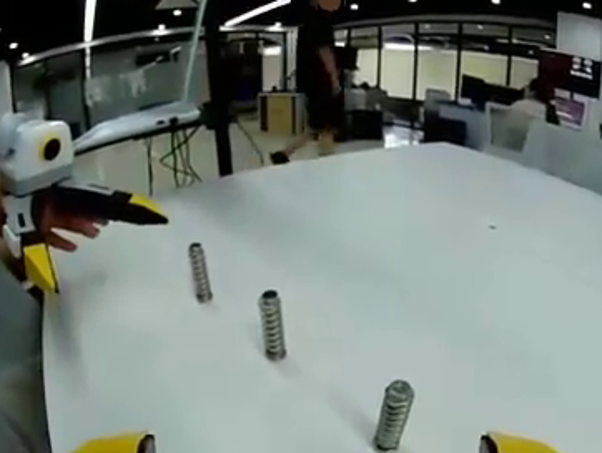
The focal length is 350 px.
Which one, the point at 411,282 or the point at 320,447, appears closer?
the point at 320,447

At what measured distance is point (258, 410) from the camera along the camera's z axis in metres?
0.214

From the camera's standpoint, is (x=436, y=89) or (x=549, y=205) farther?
(x=436, y=89)

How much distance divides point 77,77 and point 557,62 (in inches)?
258.91

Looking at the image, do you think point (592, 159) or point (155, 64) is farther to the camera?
point (155, 64)

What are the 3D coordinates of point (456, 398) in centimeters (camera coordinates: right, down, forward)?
(11.2, 11.9, 21.2)

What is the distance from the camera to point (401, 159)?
0.919 metres

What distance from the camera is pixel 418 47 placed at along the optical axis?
518.5 centimetres

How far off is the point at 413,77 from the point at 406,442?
6.133 m

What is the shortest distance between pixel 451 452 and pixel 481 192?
23.93 inches

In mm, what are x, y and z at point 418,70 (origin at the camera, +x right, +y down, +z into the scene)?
(1922, -2688, 5321)

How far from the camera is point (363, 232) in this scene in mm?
475

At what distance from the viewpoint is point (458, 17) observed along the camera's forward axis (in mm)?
4606

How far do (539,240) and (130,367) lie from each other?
0.563m

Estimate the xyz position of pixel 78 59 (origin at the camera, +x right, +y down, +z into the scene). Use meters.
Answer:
(-3.565, -2.930, 4.489)

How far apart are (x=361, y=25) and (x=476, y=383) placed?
6641mm

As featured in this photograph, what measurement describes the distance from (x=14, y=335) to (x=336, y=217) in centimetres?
46.5

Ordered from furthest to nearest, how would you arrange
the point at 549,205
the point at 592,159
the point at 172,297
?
the point at 592,159 → the point at 549,205 → the point at 172,297

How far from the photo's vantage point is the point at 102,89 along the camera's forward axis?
15.450 feet

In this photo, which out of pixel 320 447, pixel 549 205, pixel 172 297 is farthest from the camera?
pixel 549 205

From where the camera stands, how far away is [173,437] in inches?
7.48

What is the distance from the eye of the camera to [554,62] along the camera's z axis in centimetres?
280.3

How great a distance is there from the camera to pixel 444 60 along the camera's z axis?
16.376 feet
